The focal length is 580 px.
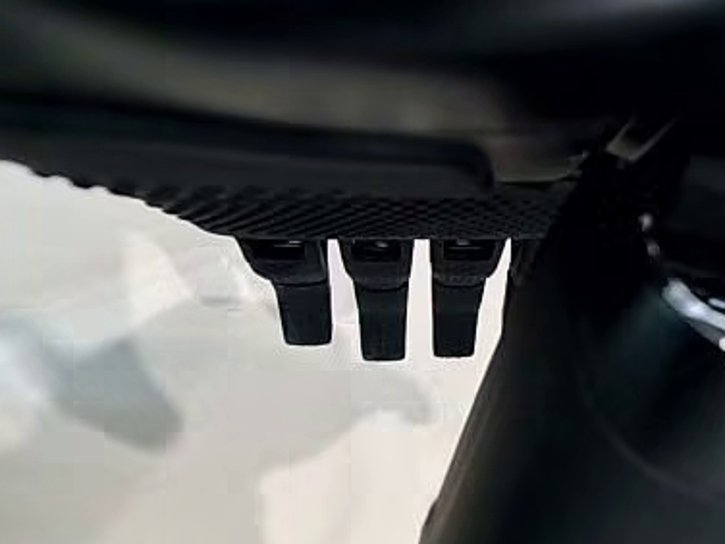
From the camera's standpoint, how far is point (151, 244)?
0.249 m

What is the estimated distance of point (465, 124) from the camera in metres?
0.061

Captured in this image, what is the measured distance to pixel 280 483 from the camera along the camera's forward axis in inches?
10.11

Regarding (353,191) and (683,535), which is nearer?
(683,535)

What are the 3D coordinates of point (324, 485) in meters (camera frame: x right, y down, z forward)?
(-0.016, 0.095, 0.260)

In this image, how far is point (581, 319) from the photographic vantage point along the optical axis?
2.32 inches

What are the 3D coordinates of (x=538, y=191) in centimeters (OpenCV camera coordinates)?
(2.4, -1.1, 7.8)

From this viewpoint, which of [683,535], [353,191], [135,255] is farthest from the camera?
[135,255]

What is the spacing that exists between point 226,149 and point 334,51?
17 mm

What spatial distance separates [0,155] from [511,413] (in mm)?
64

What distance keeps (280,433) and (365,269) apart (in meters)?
0.145

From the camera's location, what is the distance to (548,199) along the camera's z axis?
80mm

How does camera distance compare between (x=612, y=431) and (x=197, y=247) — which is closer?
(x=612, y=431)

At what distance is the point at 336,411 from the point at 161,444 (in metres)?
0.073

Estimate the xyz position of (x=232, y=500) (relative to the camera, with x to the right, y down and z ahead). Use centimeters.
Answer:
(-5.5, 9.8, 25.6)

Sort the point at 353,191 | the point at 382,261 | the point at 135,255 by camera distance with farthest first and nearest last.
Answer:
the point at 135,255, the point at 382,261, the point at 353,191

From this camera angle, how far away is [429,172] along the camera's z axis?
70 millimetres

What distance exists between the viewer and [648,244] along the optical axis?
5.8 cm

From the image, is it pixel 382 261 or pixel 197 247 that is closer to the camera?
pixel 382 261

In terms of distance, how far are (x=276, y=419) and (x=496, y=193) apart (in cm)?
20.1

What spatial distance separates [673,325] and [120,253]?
23.2 centimetres

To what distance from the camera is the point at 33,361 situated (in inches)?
10.02

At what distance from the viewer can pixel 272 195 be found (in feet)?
0.258
